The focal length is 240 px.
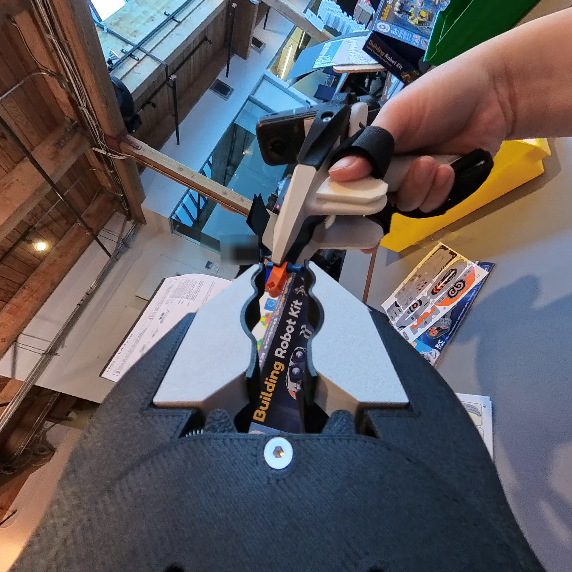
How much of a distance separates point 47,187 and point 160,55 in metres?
2.56

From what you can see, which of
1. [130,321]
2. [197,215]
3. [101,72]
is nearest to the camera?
[101,72]

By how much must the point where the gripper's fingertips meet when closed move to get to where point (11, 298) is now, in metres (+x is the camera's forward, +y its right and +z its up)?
(2.978, -3.577, -0.183)

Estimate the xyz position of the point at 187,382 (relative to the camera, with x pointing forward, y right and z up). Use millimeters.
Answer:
(69, -28, -28)

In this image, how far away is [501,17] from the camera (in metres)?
0.49

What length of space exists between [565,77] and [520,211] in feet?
0.85

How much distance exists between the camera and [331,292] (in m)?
0.10

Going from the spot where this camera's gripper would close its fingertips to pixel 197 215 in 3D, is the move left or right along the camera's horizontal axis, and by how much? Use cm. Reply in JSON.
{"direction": "left", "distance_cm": 164.7}

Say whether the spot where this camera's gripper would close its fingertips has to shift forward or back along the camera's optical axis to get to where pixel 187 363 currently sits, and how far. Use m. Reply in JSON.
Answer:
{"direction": "back", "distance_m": 0.078}

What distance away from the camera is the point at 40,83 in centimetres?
235.2

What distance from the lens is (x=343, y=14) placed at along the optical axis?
417.8 cm

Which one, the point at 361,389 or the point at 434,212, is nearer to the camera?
the point at 361,389

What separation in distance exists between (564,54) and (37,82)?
3.83m

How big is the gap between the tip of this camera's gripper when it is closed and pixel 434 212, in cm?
12.2

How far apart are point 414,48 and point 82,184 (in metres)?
4.30

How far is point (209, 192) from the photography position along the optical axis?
316.8cm

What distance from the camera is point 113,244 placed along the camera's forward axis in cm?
426.7

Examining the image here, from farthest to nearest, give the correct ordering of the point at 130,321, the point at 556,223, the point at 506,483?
the point at 130,321 → the point at 556,223 → the point at 506,483

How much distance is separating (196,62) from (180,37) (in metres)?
1.36

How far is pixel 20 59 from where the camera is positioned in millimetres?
2111

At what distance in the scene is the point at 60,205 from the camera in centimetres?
324.4

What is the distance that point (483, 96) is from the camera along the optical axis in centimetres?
15.6

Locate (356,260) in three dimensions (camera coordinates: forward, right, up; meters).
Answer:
(0.749, 0.220, 0.080)

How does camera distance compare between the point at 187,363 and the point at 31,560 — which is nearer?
the point at 31,560

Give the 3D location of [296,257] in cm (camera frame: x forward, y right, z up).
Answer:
(16.1, 0.7, 1.9)

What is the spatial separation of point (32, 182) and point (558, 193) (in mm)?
3788

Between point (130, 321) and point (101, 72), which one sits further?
point (130, 321)
